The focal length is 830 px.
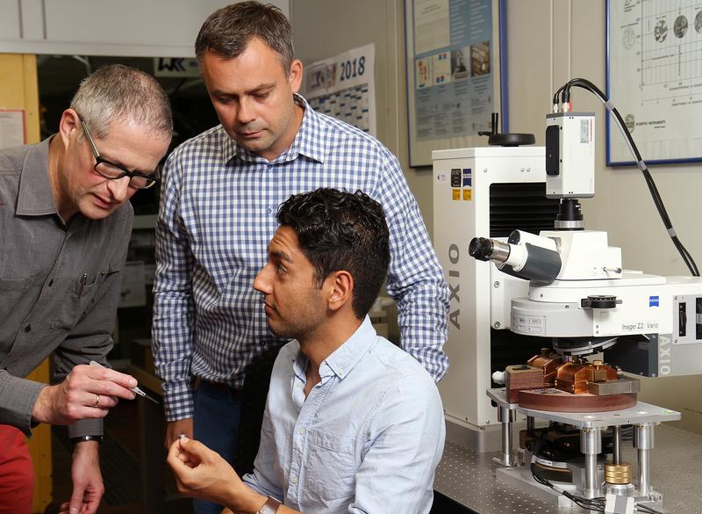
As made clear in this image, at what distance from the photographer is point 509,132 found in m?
2.79

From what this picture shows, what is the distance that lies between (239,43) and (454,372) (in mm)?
1024

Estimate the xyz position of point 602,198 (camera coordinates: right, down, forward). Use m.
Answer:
(0.73, -0.17, 2.39)

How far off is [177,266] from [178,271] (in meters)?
0.01

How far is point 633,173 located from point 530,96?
1.74 feet

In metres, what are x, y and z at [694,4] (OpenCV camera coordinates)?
(0.85, -0.62, 2.04)

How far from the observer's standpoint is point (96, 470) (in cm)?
195

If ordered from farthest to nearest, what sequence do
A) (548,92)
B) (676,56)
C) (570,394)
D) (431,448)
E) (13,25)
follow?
(13,25) → (548,92) → (676,56) → (570,394) → (431,448)

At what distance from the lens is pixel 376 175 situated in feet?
6.06

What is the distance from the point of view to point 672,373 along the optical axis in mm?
1718

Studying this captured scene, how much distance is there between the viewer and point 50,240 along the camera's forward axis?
182 centimetres

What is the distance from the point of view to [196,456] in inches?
54.7

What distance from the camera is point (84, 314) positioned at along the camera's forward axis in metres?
2.04

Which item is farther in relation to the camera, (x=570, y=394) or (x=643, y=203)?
(x=643, y=203)

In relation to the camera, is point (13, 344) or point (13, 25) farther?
point (13, 25)

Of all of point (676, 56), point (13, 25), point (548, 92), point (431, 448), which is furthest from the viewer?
point (13, 25)

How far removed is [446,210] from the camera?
2186 millimetres

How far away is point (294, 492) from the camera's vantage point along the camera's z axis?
5.02 feet

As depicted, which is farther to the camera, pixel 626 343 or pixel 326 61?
pixel 326 61

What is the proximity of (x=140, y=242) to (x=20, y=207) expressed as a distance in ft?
12.9

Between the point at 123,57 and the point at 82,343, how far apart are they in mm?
2722

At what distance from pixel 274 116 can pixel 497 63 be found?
1.30 m

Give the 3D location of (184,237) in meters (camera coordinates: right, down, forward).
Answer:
(-0.40, -0.05, 1.99)
